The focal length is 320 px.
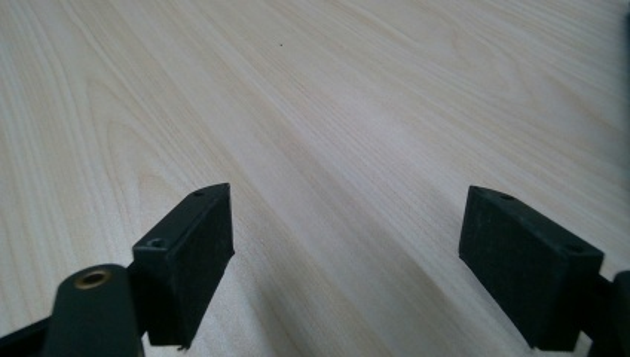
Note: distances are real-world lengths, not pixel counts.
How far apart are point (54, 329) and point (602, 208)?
0.557 feet

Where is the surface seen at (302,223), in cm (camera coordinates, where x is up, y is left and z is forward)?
(-1.8, 0.5, 12.9)

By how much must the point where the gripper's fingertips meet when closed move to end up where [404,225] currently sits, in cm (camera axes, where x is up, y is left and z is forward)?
(-1.2, -2.6, 1.4)

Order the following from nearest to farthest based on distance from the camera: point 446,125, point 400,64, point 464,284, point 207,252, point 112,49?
point 207,252 → point 464,284 → point 446,125 → point 400,64 → point 112,49

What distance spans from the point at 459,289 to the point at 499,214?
45 mm

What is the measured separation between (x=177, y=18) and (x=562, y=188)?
0.769ft

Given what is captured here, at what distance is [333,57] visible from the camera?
0.595ft

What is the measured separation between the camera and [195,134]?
15.7cm

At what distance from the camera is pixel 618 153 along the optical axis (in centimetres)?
13.7

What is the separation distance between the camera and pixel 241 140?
153 mm

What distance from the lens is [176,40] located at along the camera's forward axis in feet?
0.651

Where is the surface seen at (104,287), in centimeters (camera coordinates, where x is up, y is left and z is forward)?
(-1.9, 3.7, 5.7)

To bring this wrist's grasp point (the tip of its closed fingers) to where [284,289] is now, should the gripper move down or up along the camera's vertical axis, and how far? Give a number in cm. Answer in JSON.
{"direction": "down", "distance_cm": 3.3}

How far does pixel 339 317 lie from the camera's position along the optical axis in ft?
0.360

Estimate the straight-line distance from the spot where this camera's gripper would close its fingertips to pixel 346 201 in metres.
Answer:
0.021

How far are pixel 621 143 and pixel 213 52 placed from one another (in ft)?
0.683

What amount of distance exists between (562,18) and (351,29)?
0.402 ft

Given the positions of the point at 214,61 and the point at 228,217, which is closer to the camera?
the point at 228,217

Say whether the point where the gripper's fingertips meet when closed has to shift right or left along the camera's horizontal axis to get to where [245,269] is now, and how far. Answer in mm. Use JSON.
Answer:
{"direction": "left", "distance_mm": 34}

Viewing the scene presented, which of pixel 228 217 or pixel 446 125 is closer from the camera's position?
pixel 228 217

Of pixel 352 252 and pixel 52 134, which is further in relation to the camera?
pixel 52 134

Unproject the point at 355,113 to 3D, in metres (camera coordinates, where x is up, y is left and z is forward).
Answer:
(0.031, -0.020, 0.158)

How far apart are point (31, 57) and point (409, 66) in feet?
0.744

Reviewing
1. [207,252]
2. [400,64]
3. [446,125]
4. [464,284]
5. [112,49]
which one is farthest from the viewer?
[112,49]

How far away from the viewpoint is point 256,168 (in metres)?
0.144

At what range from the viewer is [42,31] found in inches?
8.34

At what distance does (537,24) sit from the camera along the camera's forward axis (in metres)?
0.186
